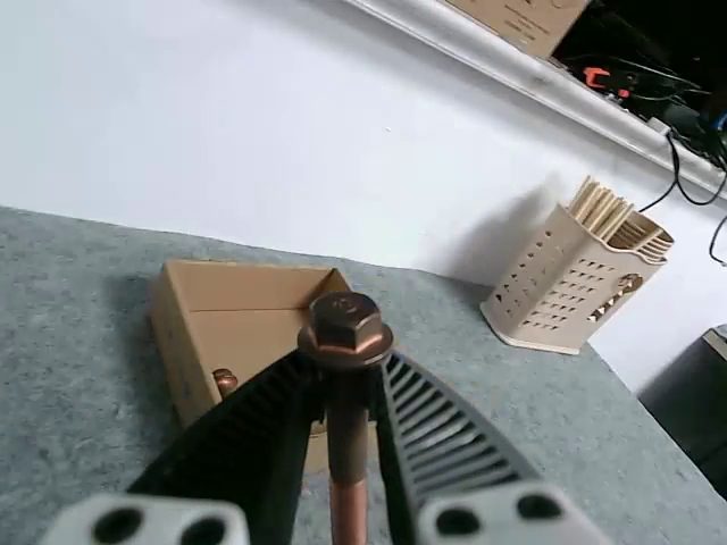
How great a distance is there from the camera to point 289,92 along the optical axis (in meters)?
0.421

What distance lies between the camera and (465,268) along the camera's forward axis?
0.657m

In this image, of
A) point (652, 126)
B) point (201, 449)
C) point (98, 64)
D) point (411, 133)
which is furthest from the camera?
point (652, 126)

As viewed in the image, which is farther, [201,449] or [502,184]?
[502,184]

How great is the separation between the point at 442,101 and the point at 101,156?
296 mm

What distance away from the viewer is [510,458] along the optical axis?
8.5 cm

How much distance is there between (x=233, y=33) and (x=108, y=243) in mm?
192

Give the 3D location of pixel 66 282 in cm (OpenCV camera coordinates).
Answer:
(-21.2, 0.9, 36.6)

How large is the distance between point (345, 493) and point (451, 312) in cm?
47.9

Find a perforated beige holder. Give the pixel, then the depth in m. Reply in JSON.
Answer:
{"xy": [574, 284], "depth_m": 0.566}

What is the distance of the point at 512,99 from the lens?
51.0 centimetres

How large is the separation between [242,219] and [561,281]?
341 millimetres

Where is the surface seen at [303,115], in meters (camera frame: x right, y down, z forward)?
(-0.052, -0.132, 0.439)

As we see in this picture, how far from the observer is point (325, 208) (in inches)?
20.15

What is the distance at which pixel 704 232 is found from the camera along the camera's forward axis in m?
0.739

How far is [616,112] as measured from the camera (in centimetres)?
51.3

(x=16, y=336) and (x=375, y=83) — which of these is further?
(x=375, y=83)

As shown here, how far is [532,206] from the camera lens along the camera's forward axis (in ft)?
2.055
